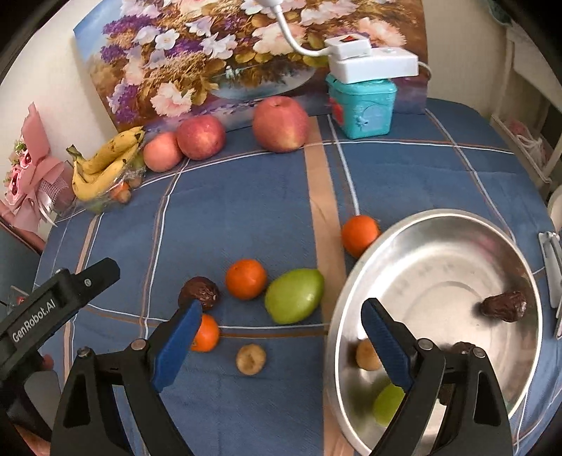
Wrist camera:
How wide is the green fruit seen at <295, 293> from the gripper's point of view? 50 mm
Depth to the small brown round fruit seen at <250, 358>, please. 148 mm
